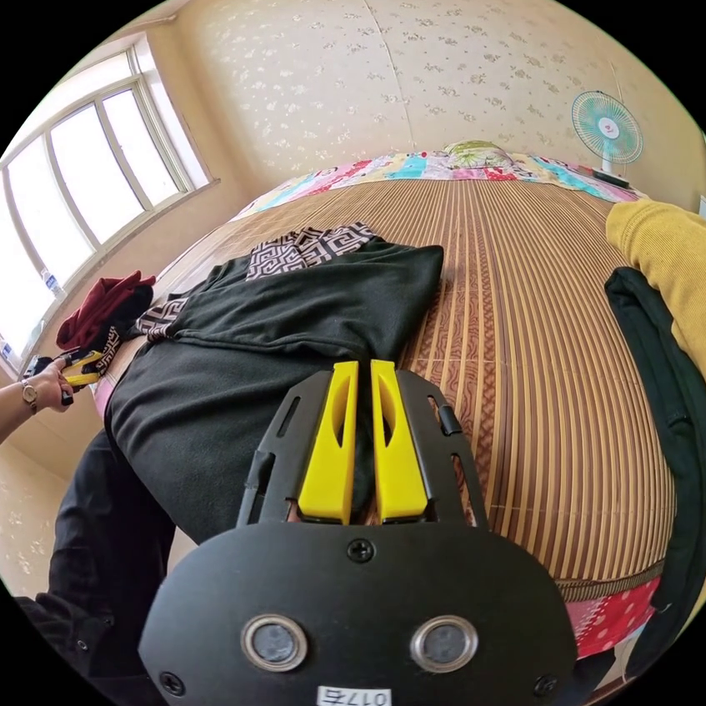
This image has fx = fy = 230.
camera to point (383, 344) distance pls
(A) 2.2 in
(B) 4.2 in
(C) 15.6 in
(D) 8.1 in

D

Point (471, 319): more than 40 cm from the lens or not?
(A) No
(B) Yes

A

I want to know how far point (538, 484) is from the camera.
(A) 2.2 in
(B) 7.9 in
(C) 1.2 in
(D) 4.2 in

D

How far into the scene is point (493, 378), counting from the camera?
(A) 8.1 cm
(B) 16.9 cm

B

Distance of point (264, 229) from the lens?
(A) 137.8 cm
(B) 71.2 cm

B

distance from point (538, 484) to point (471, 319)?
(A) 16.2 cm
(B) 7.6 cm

A

